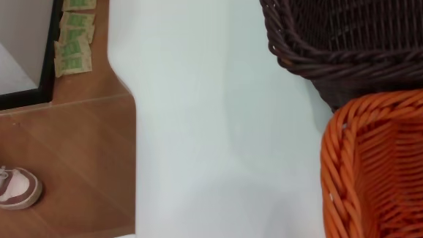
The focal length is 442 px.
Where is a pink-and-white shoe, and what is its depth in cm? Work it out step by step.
Pixel: (16, 188)
Edge pixels: (21, 168), (21, 209)
Apparent size = 209 − 168 = 41 px
True size ≈ 10.7 cm
Depth = focal length × true size / apparent size = 442 × 10.7 / 41 = 115.4 cm
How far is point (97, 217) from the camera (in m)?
1.108
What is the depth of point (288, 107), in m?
0.328
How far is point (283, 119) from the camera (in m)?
0.322
